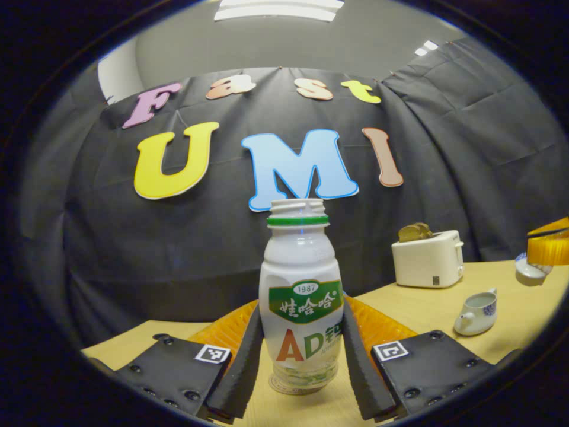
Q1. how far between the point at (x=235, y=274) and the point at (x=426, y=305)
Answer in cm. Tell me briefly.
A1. Approximately 54.3 cm.

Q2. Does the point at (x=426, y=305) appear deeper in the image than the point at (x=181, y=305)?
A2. No.

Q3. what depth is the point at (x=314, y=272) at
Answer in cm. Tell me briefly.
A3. Approximately 9.8 cm.

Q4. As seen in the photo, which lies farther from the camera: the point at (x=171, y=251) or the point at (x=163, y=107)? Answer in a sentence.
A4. My answer is the point at (x=163, y=107).

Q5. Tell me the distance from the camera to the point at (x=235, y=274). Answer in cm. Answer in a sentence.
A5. I'd estimate 52.8 cm.

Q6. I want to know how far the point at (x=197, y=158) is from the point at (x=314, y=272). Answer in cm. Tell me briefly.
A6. Roughly 64.8 cm in a straight line.

